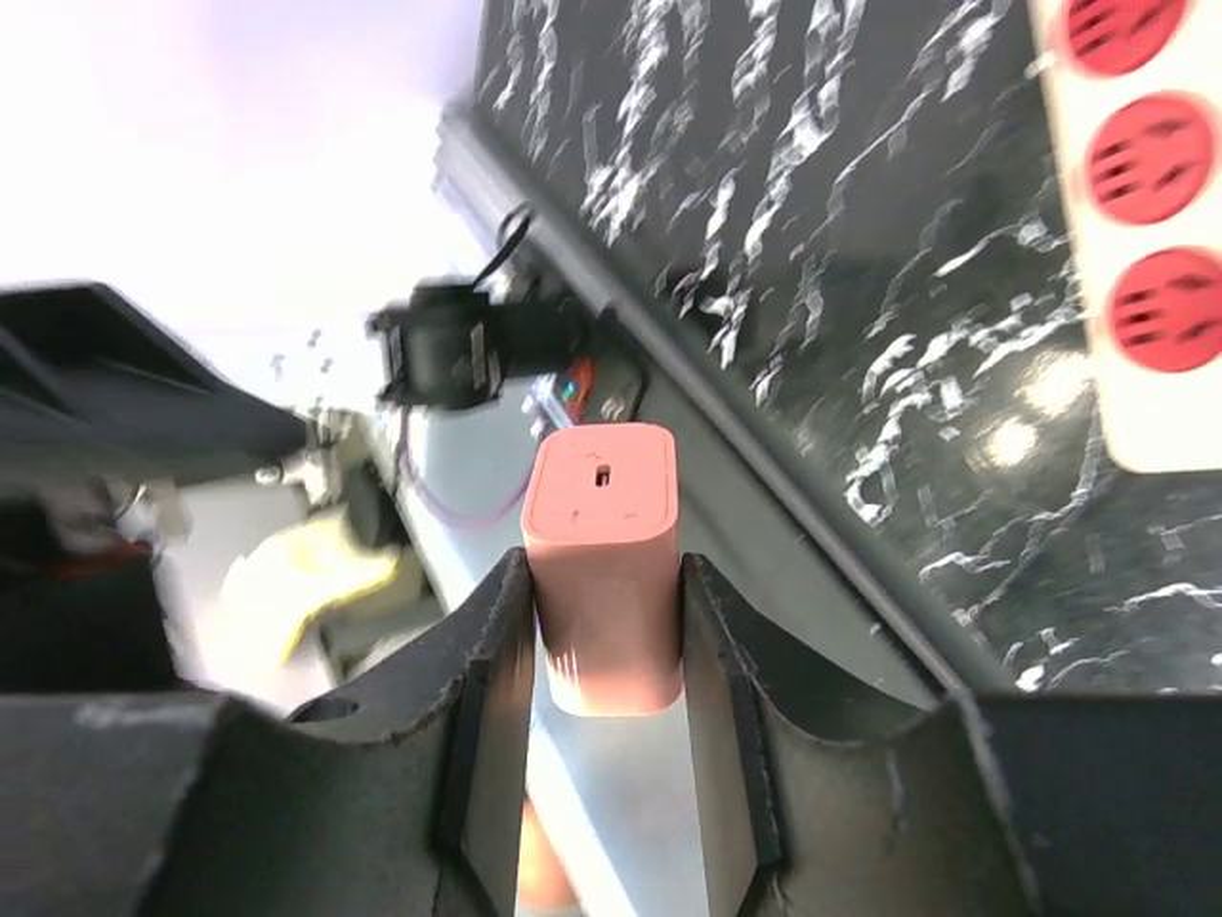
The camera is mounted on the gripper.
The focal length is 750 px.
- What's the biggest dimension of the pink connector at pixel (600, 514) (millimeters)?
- Roughly 57 mm
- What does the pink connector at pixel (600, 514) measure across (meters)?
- Roughly 0.025 m
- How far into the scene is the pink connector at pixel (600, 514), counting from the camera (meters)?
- Roughly 0.130 m
